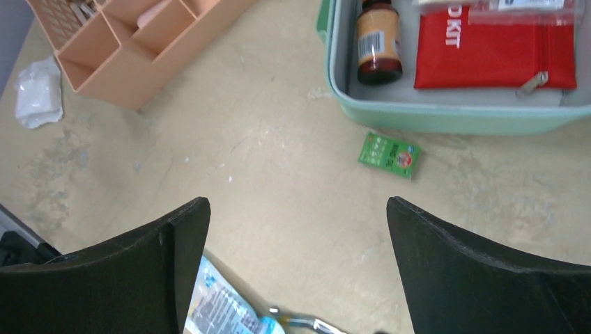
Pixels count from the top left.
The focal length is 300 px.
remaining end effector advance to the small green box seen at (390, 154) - 13 cm
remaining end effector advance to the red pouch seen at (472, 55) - 18 cm
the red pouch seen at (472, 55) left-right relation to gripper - right
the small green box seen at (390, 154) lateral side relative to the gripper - right
